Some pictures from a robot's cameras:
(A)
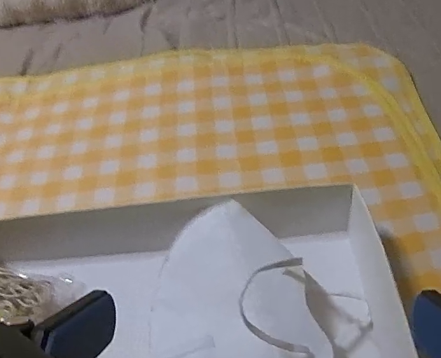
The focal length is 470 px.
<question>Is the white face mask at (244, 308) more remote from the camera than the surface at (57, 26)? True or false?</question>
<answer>false</answer>
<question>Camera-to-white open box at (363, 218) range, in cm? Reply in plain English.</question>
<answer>The camera is 31.7 centimeters from the white open box at (363, 218).</answer>
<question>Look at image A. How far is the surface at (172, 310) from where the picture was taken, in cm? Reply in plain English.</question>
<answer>31.5 centimeters from the camera.</answer>
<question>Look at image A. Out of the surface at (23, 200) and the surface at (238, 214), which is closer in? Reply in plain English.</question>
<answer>The surface at (238, 214), it seems.</answer>
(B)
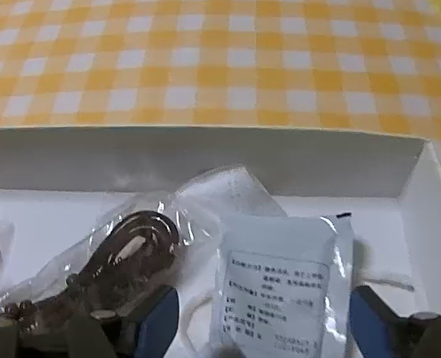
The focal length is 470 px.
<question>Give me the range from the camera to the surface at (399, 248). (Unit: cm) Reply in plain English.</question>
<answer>Roughly 23.2 centimeters from the viewpoint.</answer>
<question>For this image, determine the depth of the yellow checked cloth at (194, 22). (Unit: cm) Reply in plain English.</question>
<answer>34.1 centimeters or so.</answer>
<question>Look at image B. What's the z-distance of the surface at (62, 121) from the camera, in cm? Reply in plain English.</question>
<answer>Its depth is about 29.4 centimeters.</answer>
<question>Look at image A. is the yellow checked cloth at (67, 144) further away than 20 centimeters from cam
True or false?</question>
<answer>true</answer>
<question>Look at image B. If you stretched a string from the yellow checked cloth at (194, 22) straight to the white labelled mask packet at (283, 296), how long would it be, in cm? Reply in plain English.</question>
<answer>roughly 22.0 centimeters</answer>
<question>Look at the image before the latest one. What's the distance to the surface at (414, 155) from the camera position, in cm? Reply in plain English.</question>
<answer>The camera is 41.6 centimeters from the surface at (414, 155).</answer>
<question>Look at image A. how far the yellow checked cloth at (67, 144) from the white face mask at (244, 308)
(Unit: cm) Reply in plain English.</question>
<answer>Straight line: 29.1 centimeters.</answer>
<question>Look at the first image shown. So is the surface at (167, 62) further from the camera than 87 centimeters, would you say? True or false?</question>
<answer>false</answer>
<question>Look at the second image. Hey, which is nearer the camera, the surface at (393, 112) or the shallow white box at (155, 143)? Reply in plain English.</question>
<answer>The shallow white box at (155, 143) sits closer.</answer>
